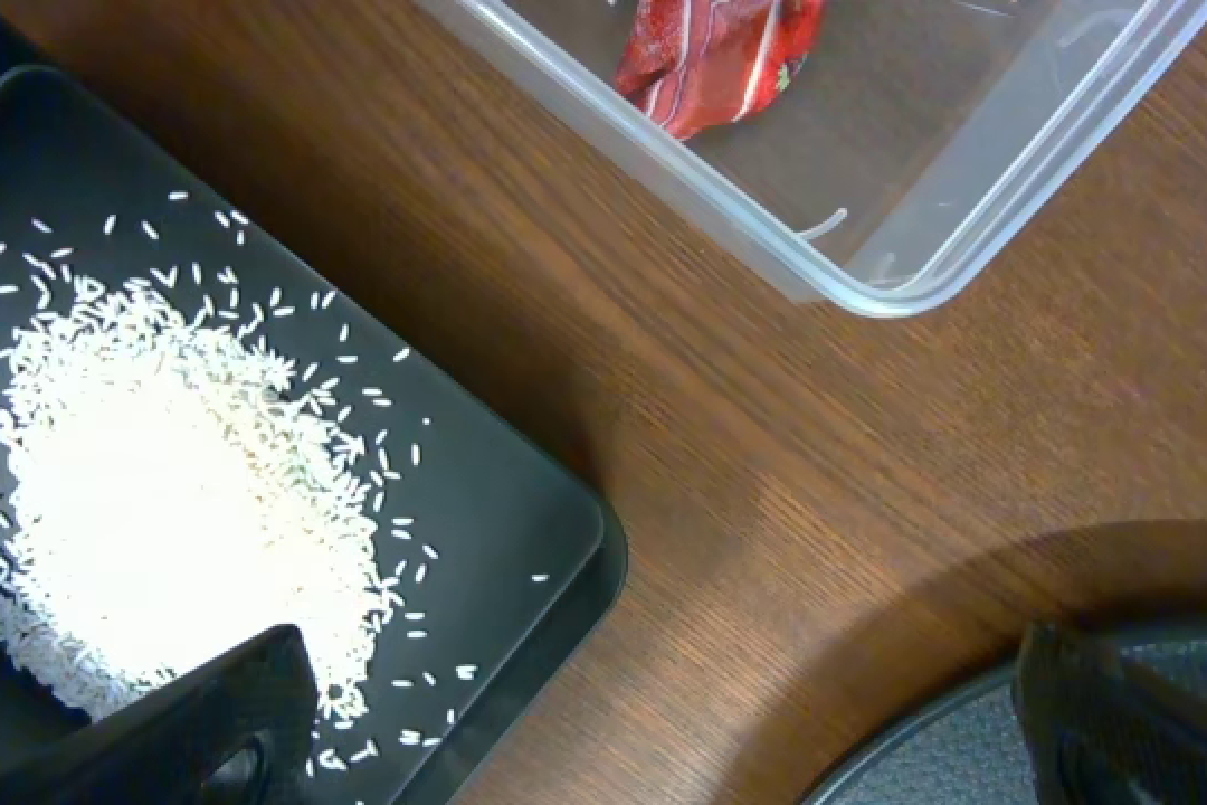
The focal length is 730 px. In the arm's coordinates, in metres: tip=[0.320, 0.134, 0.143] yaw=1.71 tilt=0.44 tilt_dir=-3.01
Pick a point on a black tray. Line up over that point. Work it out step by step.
Black tray: pixel (54, 164)
Spot straight below the gripper: (666, 495)
Offset right in the picture: about -0.202 m
Offset up in the picture: about 0.107 m
Picture right, in the arm's axes = (cos(yaw), sin(yaw)) = (cos(1.71), sin(1.71)) = (-0.139, 0.990)
Picture up, in the arm's axes = (-sin(yaw), cos(yaw)) = (-0.990, -0.139)
Move = offset right * picture right + offset up * picture up = -0.202 * (-0.139, 0.990) + 0.107 * (-0.990, -0.139) = (-0.078, -0.215) m
New position = tip + move = (0.320, 0.134) + (-0.078, -0.215) = (0.242, -0.081) m
Distance to move = sqrt((-0.078)^2 + (-0.215)^2) = 0.229 m
Lined up before moving (within 0.02 m)? 0.229 >= 0.02, so no
